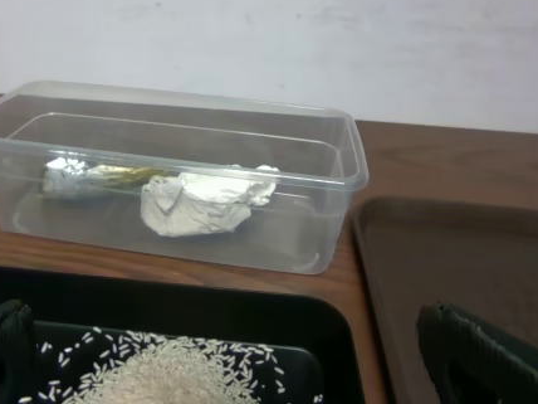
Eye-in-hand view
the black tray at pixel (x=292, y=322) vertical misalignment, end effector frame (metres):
down by 0.131
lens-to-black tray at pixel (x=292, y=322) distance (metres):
0.268
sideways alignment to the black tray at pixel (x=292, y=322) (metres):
right by 0.044
